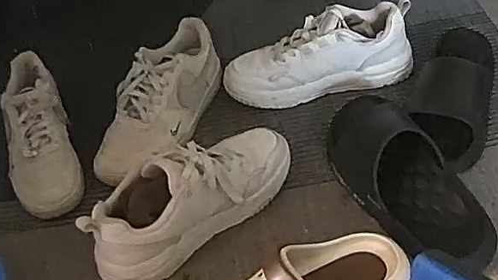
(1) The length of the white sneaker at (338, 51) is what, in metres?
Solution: 0.272
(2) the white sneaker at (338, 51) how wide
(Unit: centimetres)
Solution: 11.5
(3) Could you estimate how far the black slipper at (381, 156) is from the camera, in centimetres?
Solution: 72.6
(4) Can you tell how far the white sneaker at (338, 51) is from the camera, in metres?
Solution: 0.893
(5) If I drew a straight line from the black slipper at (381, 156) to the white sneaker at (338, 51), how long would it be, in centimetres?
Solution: 21.6
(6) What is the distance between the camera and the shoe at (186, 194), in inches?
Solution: 28.1
